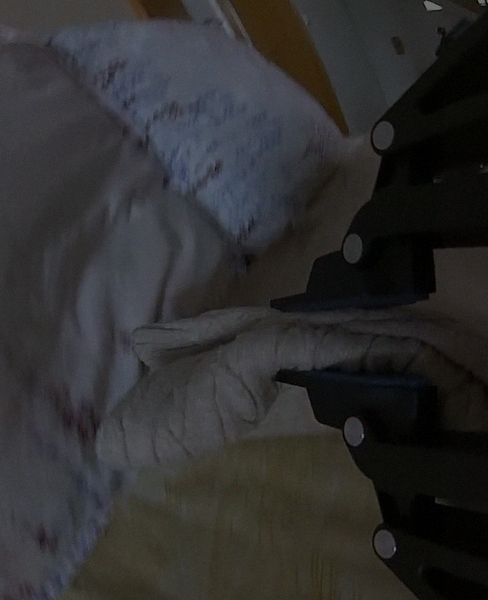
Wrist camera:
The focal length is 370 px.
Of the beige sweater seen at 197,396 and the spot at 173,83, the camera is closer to the beige sweater seen at 197,396.
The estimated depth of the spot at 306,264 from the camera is 33.4 cm.
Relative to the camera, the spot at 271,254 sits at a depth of 35.6 cm.
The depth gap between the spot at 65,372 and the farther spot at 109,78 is 15.9 cm.
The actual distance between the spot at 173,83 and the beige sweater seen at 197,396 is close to 37.9 cm.
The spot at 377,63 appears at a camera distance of 315.9 cm.
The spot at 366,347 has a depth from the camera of 9.8 cm.
